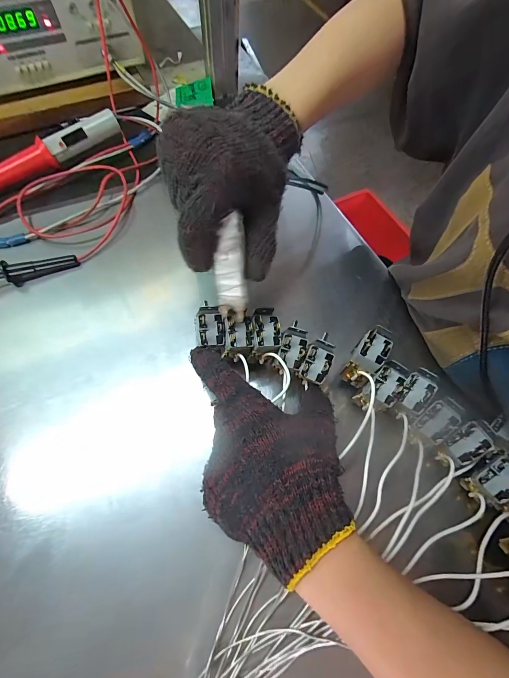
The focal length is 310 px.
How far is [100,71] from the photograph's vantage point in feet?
1.555

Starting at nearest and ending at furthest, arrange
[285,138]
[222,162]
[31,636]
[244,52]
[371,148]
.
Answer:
[222,162] < [285,138] < [31,636] < [244,52] < [371,148]

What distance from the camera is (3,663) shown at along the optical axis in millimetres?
604

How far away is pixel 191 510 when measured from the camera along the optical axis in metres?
1.026

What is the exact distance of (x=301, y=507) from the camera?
0.200 metres

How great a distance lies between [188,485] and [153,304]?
0.644 meters

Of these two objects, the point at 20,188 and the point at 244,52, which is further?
the point at 244,52

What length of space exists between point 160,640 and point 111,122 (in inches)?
40.80

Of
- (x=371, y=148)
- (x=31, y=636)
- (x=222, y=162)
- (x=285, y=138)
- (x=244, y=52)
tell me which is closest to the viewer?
(x=222, y=162)

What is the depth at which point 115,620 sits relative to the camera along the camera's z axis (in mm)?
726

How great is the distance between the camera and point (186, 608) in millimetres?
773

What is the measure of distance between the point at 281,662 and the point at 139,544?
0.883 meters

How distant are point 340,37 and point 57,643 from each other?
1116 mm

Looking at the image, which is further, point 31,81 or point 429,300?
point 31,81

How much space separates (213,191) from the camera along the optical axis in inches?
7.69

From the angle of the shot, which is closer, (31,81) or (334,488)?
(334,488)

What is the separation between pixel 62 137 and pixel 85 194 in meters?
0.077

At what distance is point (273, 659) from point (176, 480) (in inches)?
37.36

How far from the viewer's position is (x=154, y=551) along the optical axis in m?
0.911

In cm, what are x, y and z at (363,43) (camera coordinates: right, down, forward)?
(10.0, -27.1, 28.2)

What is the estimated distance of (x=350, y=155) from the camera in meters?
1.553

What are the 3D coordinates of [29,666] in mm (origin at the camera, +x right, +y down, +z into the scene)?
(-453, 660, 619)

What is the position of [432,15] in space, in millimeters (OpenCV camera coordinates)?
(139, -253, 241)
